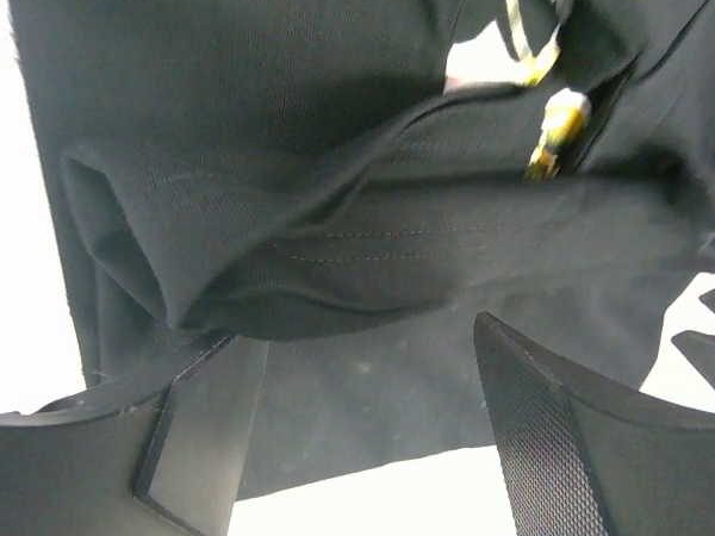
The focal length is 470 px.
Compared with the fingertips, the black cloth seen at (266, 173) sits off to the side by 2.8 cm left.
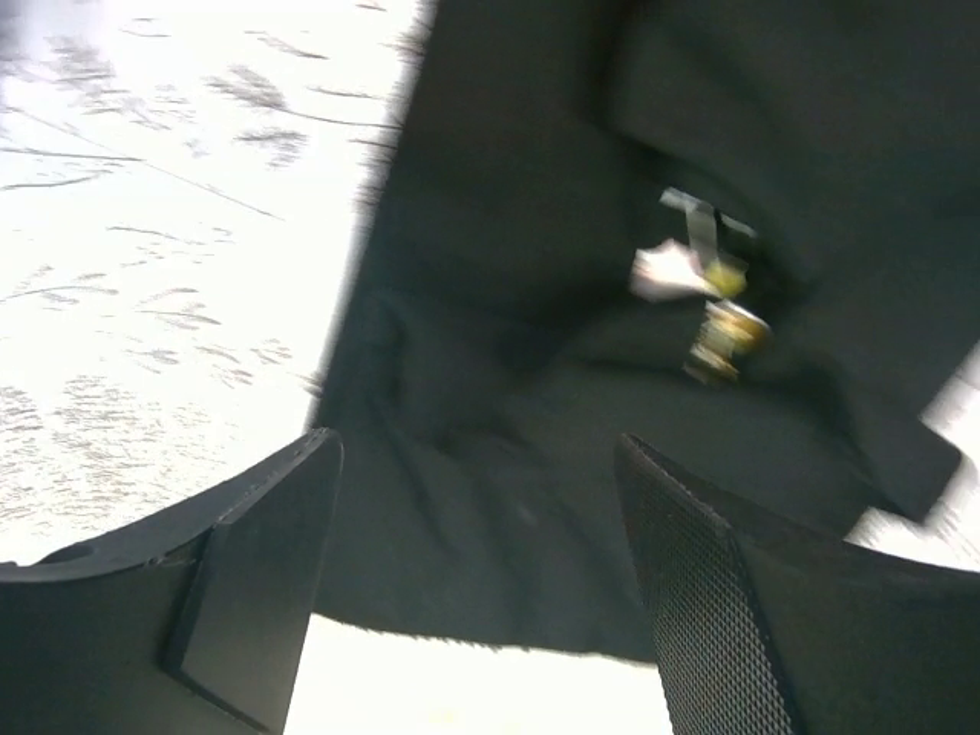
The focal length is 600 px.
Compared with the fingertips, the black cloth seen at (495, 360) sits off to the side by 0.8 cm right.
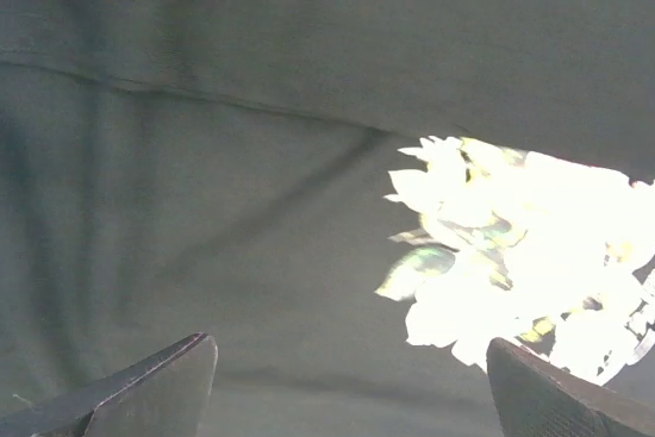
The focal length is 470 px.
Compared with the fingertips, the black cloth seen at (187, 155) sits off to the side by 6.5 cm left.
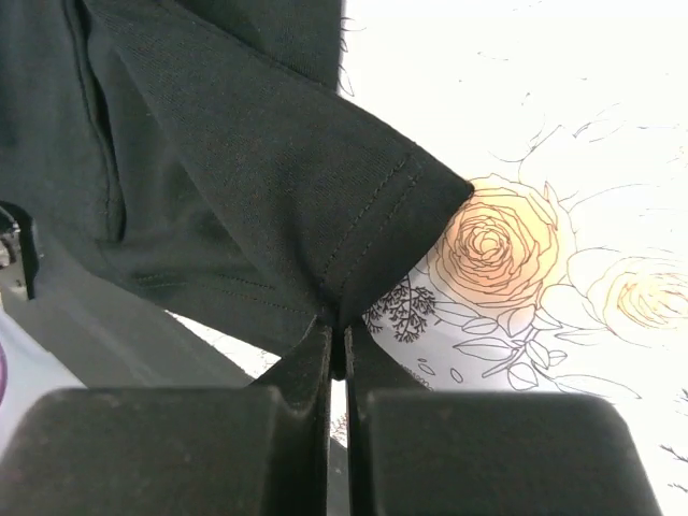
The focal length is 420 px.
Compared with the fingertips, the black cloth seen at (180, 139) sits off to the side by 5.8 cm left.
